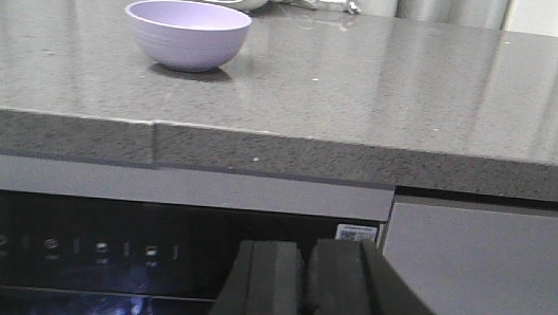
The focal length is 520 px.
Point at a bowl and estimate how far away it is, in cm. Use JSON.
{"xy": [187, 35], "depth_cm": 52.6}
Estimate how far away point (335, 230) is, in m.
0.522
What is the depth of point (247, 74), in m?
0.600
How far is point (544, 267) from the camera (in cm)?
54.8
